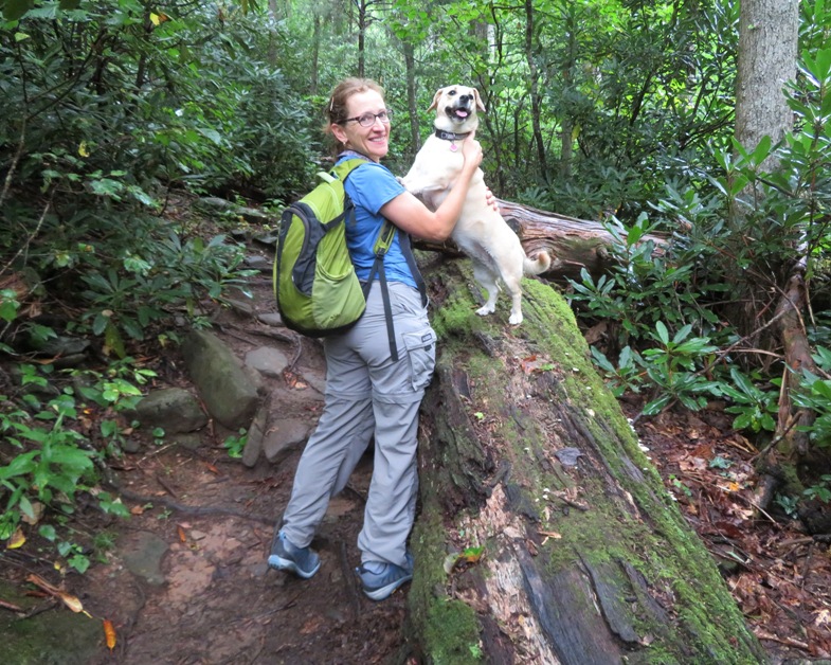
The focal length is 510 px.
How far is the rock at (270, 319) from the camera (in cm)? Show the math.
Opposite edges: (258, 320), (281, 318)
Real span ≈ 21.7 cm
Span in pixels = √((281 - 258)² + (320 - 318)²) = 23 px
Depth = focal length · real span / span in pixels = 510 · 21.7 / 23 = 481.2 cm
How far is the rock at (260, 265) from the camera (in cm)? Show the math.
Opposite edges: (245, 258), (273, 269)
Real span ≈ 33.3 cm
Span in pixels = √((273 - 245)² + (269 - 258)²) = 30 px
Depth = focal length · real span / span in pixels = 510 · 33.3 / 30 = 566.1 cm
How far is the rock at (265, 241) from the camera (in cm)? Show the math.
Opposite edges: (254, 235), (276, 245)
Real span ≈ 29.8 cm
Span in pixels = √((276 - 254)² + (245 - 235)²) = 24 px
Depth = focal length · real span / span in pixels = 510 · 29.8 / 24 = 633.2 cm
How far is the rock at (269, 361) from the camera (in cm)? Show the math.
Opposite edges: (245, 361), (288, 361)
Real span ≈ 37.7 cm
Span in pixels = 288 - 245 = 43 px
Depth = focal length · real span / span in pixels = 510 · 37.7 / 43 = 447.1 cm
